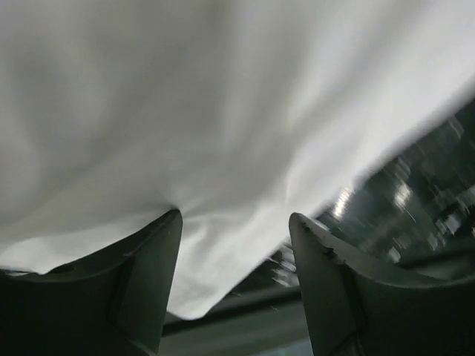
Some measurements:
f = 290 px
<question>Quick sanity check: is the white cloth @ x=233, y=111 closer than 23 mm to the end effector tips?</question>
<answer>No.</answer>
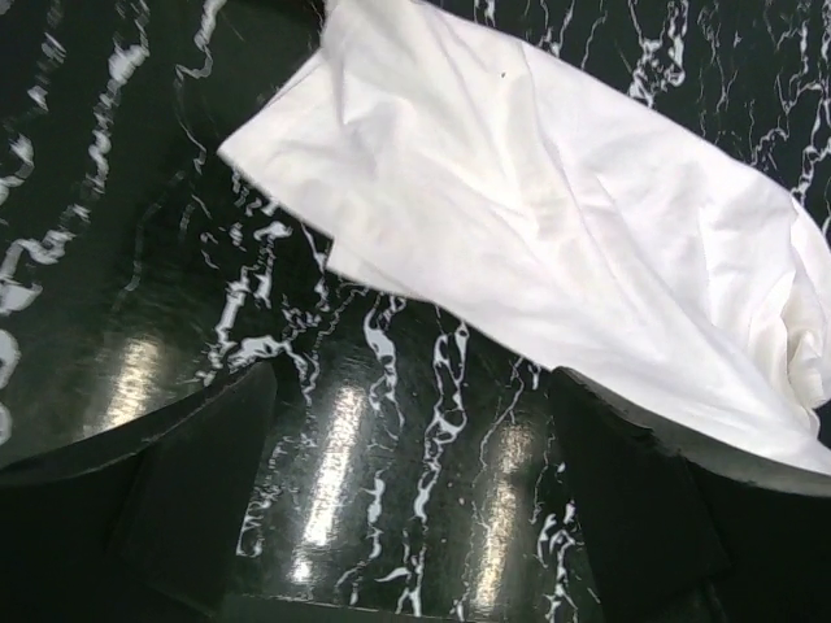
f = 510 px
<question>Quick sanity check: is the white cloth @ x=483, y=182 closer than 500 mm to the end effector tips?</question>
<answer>Yes.</answer>
